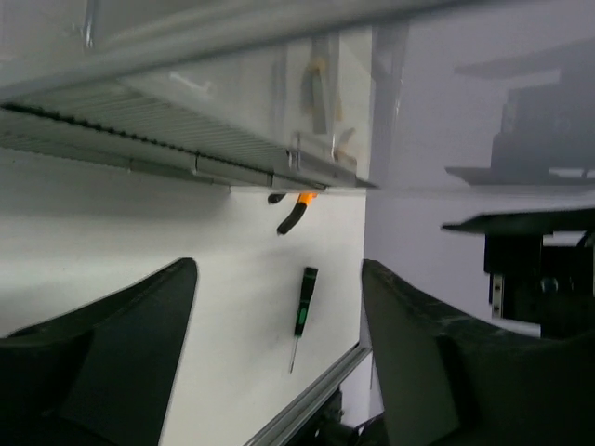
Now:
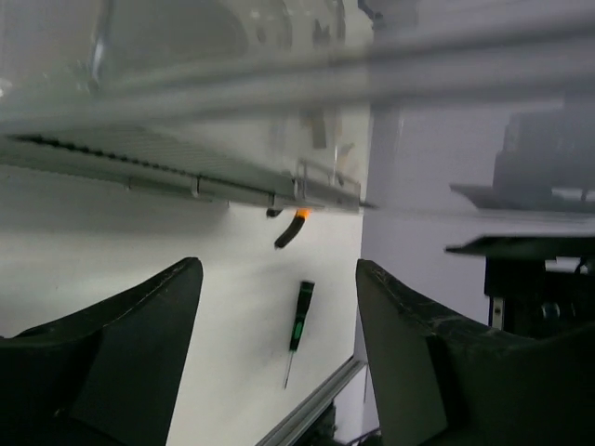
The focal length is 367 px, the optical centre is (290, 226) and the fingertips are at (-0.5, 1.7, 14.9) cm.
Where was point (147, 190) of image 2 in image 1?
[148, 174]
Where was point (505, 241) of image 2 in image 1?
[503, 217]
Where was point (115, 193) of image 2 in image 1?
[117, 178]
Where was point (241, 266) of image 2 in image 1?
[244, 250]
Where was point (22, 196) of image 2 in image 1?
[27, 180]
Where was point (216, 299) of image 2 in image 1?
[219, 284]
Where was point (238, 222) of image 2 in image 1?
[239, 208]
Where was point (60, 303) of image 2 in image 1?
[68, 284]
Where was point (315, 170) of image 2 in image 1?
[310, 142]
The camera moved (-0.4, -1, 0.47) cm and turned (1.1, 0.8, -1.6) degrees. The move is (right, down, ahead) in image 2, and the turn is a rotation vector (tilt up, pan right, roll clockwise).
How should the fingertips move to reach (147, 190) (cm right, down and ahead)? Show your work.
Same point in image 1: (148, 174)
Lens distortion: small
Without the rotation = (148, 174) rotated by (-1.1, -0.8, 1.6) degrees = (144, 177)
Parallax in y = 177 - 190 = -13 px
Pixels from centre = 177 - 226 = -49 px
Depth = (focal length * move down - pixels from centre * move ahead) / parallax = (367 * (-1) - (-49) * 0.47) / (-13) = (-367 - (-23.03)) / (-13) = -343.97 / (-13) = 26.5 cm
Right of the camera = (x - centre x) * depth / focal length = (147 - 290) * 26.5 / 367 = -10.3 cm
Down from the camera = (y - centre y) * depth / focal length = (190 - 226) * 26.5 / 367 = -2.6 cm
Offset = (right, down, depth) - fingertips = (-10.3, -2.6, 26.5) - (-0.5, 1.7, 14.9) = (-9.8, -4.3, 11.6) cm
Between the fingers? no
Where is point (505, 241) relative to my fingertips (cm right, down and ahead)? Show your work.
Same point in image 1: (503, 217)
Lens distortion: small
Without the rotation = (503, 217) rotated by (-1.1, -0.8, 1.6) degrees = (496, 230)
Parallax in y = 230 - 241 = -11 px
Pixels from centre = 230 - 226 = 4 px
Depth = (focal length * move down - pixels from centre * move ahead) / parallax = (367 * (-1) - 4 * 0.47) / (-11) = (-367 - 1.88) / (-11) = -368.88 / (-11) = 33.5 cm
Right of the camera: about 19.9 cm
Down from the camera: about 1.4 cm
Offset = (right, down, depth) - fingertips = (19.9, 1.4, 33.5) - (-0.5, 1.7, 14.9) = (20.4, -0.3, 18.6) cm
Between the fingers? no
